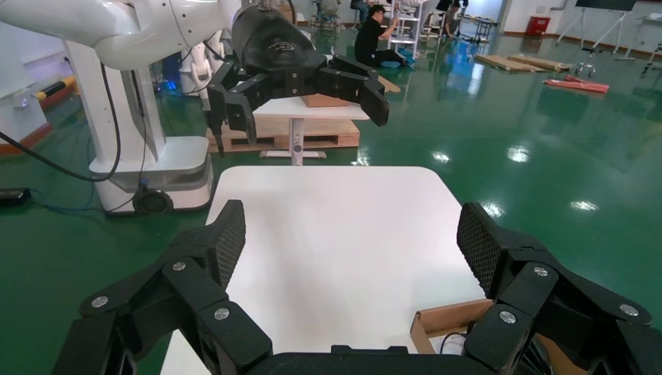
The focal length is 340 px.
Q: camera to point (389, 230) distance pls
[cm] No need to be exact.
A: 74
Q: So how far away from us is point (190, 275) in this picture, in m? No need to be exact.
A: 0.10
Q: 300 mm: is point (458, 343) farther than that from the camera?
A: yes
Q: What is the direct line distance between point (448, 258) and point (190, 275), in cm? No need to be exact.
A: 65
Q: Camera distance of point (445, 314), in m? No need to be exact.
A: 0.51
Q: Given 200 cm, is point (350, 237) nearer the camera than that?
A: yes
